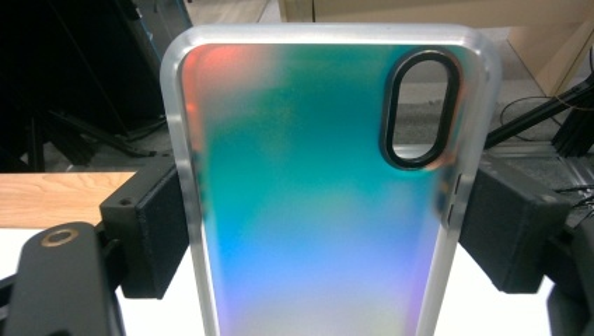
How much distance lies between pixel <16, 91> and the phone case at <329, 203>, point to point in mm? About 1545 mm
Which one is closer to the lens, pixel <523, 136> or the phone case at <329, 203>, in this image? The phone case at <329, 203>
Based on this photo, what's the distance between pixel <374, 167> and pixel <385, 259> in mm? About 32 mm
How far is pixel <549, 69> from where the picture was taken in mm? About 1469 mm
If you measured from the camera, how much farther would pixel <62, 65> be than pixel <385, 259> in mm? About 1083 mm
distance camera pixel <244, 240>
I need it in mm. About 94 mm
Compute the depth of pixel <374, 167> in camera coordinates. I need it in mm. About 83 mm
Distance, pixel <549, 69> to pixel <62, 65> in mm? About 2166 mm
